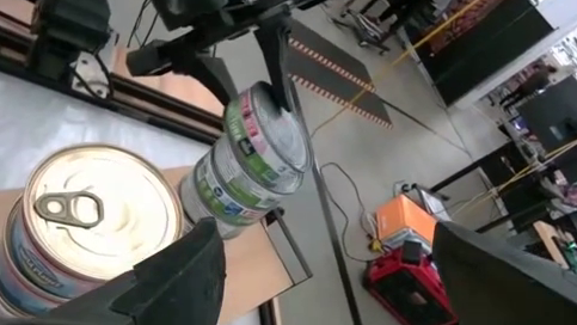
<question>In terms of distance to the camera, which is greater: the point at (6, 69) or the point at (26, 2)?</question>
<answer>the point at (26, 2)</answer>
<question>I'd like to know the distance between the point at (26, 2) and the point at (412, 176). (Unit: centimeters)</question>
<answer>around 336.2 centimeters</answer>
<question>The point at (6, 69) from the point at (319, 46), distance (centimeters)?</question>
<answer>around 359.5 centimeters</answer>
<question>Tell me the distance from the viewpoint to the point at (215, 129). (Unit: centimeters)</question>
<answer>around 79.2 centimeters</answer>
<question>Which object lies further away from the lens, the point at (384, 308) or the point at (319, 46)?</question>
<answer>the point at (319, 46)</answer>
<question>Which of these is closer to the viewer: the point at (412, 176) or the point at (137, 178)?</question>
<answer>the point at (137, 178)</answer>
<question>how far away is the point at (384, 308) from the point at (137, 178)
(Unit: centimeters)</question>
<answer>around 225.6 centimeters</answer>
